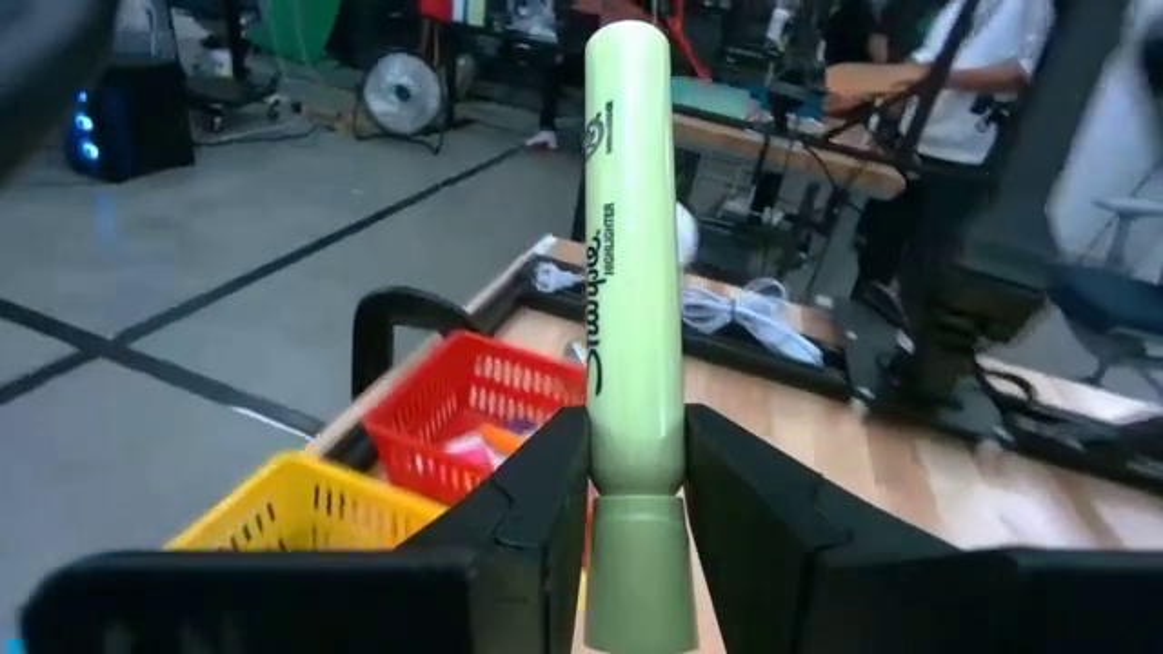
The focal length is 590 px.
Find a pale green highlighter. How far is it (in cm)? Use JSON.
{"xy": [640, 596], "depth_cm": 9.2}
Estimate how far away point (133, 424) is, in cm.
145.2
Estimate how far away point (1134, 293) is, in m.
1.930
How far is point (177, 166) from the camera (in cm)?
289.8
